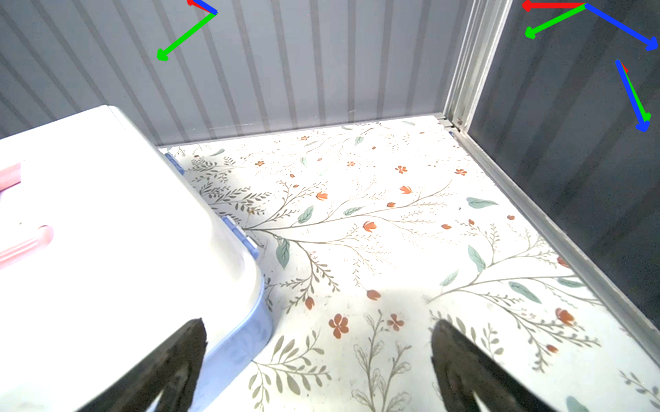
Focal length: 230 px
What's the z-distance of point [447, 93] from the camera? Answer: 436 millimeters
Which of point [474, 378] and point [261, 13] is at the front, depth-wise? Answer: point [474, 378]
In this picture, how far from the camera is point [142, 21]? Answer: 348 millimeters
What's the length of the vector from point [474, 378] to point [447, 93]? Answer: 482 millimeters
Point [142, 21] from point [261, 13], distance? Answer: 180 millimeters
